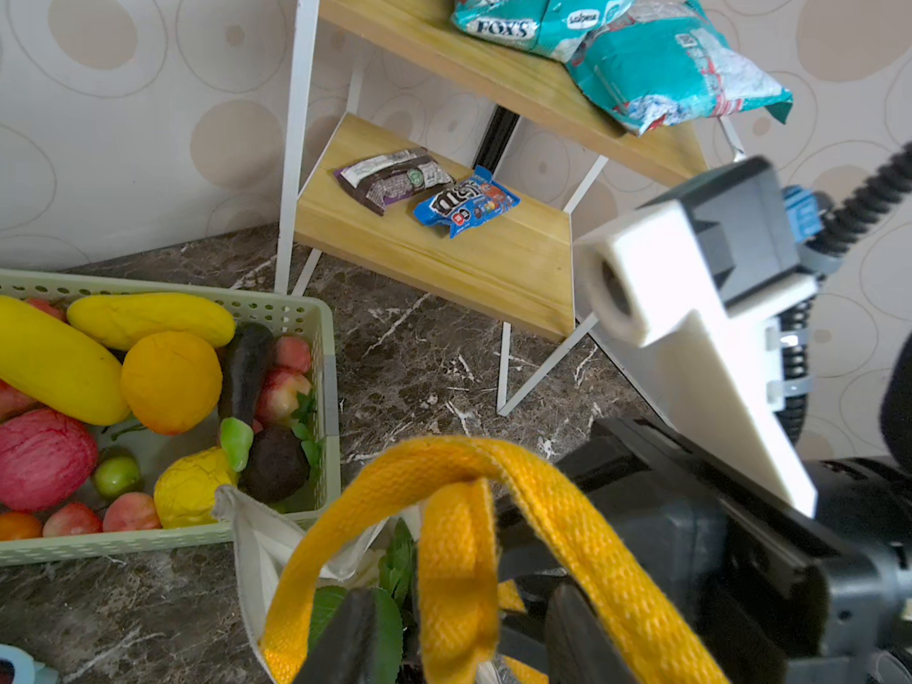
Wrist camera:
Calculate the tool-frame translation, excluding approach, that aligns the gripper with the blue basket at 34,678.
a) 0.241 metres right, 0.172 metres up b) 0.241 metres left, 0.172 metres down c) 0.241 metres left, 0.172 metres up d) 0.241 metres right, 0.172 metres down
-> b)
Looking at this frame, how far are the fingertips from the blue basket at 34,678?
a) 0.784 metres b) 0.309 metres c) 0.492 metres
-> b)
